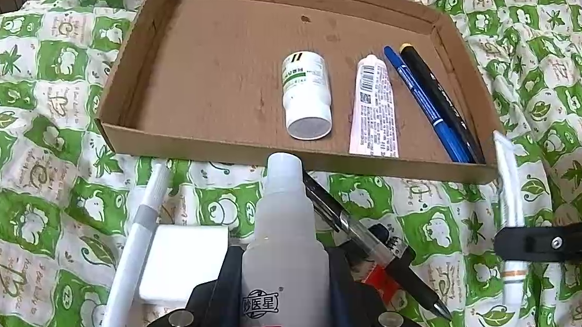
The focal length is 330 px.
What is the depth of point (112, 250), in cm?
17.8
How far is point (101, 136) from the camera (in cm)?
21.5
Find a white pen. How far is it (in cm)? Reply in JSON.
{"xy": [133, 257], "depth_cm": 15.9}
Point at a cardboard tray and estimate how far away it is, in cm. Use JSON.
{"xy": [235, 80], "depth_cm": 24.7}
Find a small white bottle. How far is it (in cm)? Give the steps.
Position in the image: (307, 101)
Opposite edges: (282, 96), (331, 95)
Apparent span = sqrt((331 - 282)**2 + (96 - 95)**2) = 49 px
Physical span ~ 3.3 cm
Distance = focal length * physical span / apparent span = 330 * 3.3 / 49 = 22.2 cm
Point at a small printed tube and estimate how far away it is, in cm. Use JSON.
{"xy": [373, 107], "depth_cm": 24.3}
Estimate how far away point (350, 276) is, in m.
0.097
